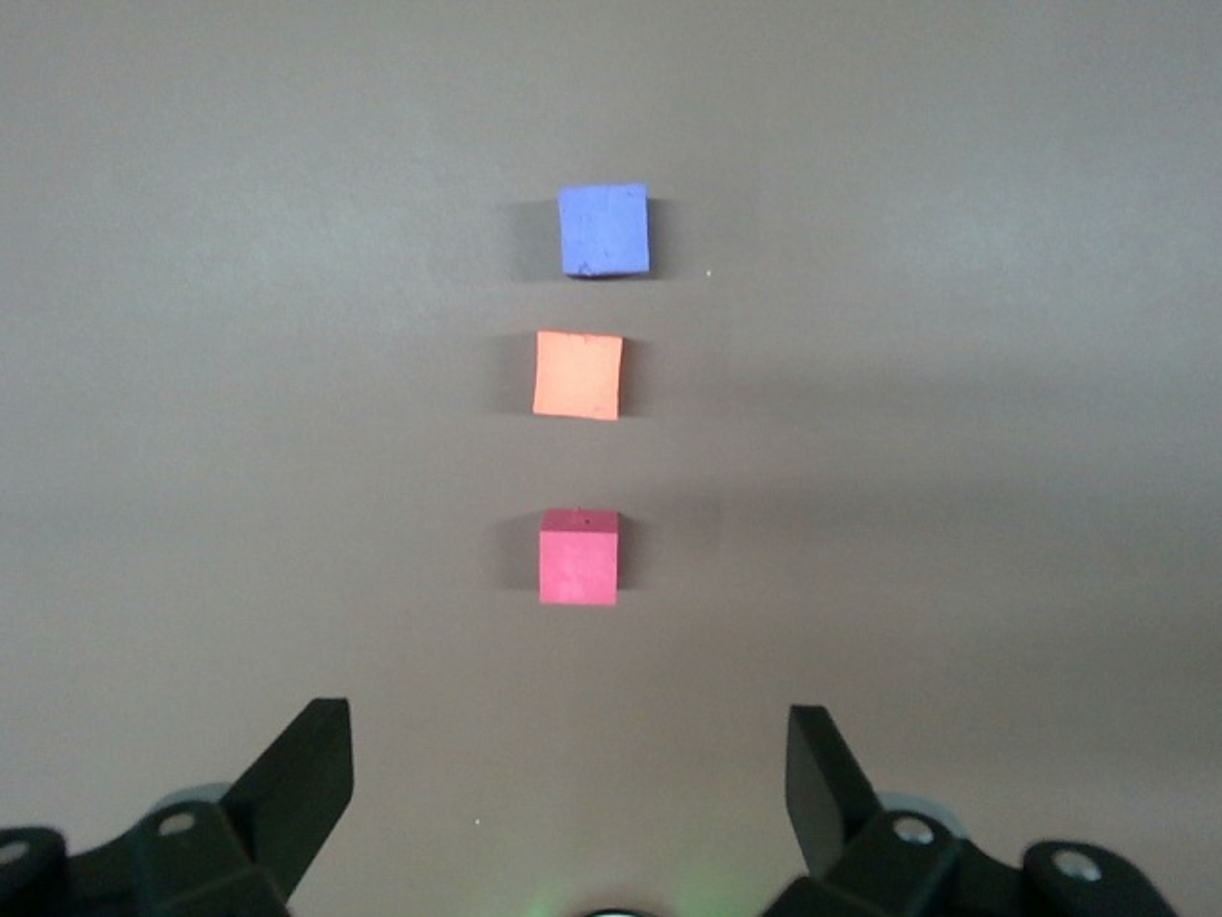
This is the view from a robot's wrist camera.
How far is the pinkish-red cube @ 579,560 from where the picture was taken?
Maybe 57.3cm.
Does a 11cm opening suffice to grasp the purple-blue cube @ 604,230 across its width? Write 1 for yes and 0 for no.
1
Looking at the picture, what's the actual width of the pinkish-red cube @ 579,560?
About 6.2cm across.
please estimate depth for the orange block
The camera is 54.0cm from the orange block.
